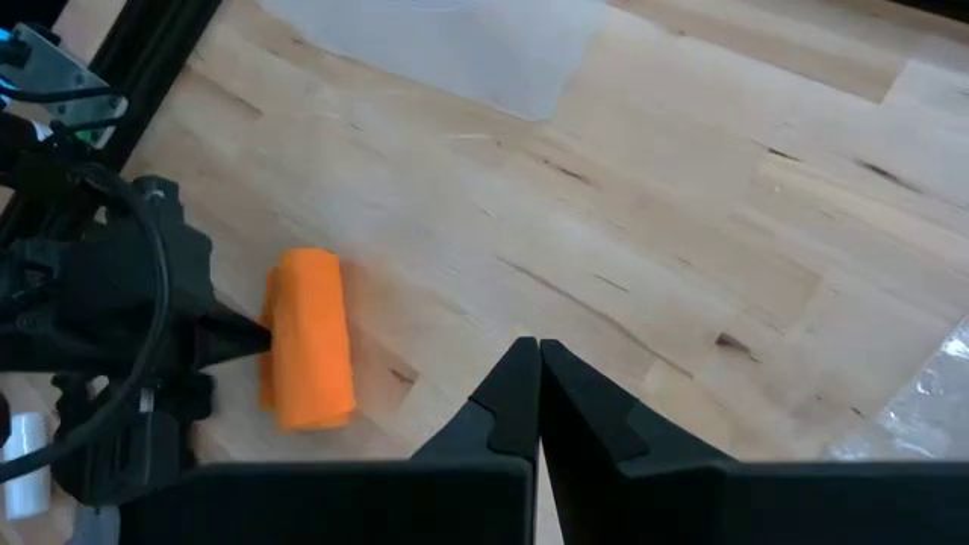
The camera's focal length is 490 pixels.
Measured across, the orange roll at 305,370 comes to 4.7 cm.
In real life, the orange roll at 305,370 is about 11.3 cm long.
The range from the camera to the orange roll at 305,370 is 30.1 cm.
